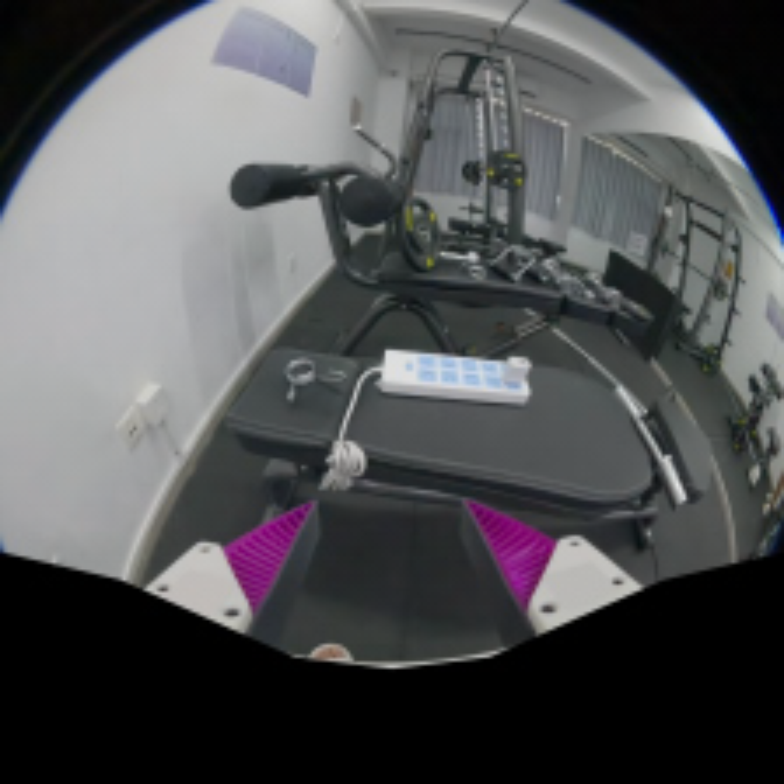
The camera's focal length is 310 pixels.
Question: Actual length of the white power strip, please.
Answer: Roughly 28.7 centimeters.

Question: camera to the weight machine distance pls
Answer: Roughly 160.3 centimeters.

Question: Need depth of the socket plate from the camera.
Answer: Roughly 63.6 centimeters.

